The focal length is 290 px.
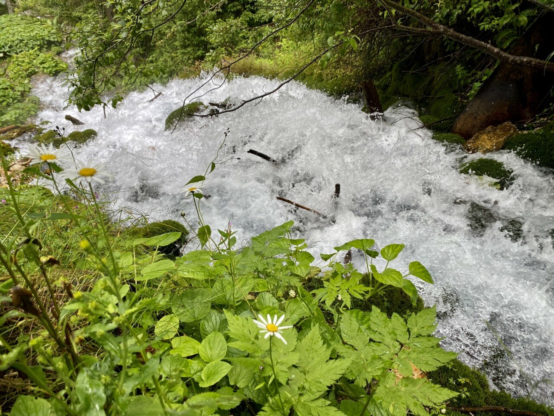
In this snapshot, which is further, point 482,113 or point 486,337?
point 482,113

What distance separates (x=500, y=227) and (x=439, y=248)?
678 mm

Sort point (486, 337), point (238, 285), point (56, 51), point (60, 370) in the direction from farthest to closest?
1. point (56, 51)
2. point (486, 337)
3. point (238, 285)
4. point (60, 370)

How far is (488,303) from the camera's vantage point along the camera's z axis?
7.54 ft

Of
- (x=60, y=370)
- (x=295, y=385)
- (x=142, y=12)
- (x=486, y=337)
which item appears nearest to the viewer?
(x=60, y=370)

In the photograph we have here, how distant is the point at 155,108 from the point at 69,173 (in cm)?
734

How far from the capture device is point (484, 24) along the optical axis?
3.43 metres

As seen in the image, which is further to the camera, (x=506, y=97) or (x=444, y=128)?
(x=444, y=128)

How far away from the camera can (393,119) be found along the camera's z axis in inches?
191

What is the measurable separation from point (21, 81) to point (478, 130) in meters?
12.7

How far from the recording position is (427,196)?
11.7ft

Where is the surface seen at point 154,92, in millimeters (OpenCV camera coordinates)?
(-3010, -2829, 7102)

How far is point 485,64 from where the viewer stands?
404cm

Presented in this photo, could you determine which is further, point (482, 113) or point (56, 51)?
point (56, 51)

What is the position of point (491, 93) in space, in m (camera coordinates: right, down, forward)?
(2.80, -1.49, 3.78)

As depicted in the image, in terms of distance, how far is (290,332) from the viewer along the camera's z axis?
36.7 inches

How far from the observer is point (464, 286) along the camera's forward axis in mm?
2461

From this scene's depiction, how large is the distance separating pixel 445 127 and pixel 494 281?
2743mm

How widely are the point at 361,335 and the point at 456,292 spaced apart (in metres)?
1.82

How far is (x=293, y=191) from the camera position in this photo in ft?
13.8

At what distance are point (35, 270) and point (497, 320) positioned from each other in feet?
9.90

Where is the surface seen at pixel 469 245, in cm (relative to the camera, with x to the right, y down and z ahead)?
(192, 38, 288)

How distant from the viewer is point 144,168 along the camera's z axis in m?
4.97
